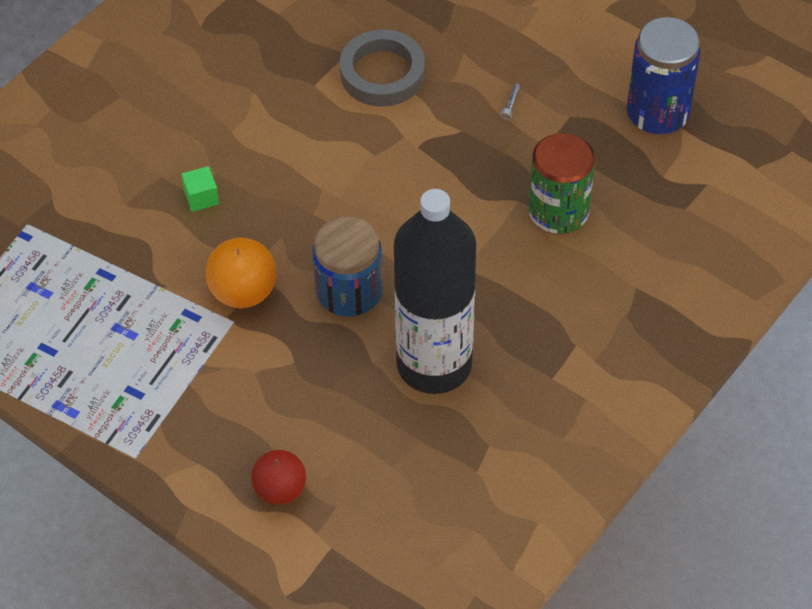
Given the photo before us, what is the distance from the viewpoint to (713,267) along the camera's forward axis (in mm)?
2372

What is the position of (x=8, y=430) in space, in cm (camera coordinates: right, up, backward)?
(-63.1, -20.1, -314.3)

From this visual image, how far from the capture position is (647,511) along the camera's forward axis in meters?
3.053

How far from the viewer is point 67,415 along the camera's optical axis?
2264 millimetres

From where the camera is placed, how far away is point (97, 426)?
2.256 meters

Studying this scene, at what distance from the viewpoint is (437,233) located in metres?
2.059

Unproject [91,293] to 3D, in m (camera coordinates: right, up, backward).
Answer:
(-0.374, 0.013, -2.358)

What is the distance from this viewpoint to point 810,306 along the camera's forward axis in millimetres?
3262

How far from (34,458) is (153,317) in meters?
0.857

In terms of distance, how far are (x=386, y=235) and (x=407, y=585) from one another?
468 mm

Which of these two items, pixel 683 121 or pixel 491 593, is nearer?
pixel 491 593

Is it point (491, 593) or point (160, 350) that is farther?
point (160, 350)

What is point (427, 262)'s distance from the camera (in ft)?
6.809

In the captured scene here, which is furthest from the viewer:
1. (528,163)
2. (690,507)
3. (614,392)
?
(690,507)

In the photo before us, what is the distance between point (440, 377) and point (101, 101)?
612 millimetres

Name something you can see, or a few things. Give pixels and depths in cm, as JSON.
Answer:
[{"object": "bottle", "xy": [435, 296], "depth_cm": 211.1}, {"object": "bolt", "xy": [507, 111], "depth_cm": 249.0}]

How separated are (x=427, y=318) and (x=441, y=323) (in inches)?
0.69

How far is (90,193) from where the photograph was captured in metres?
2.442
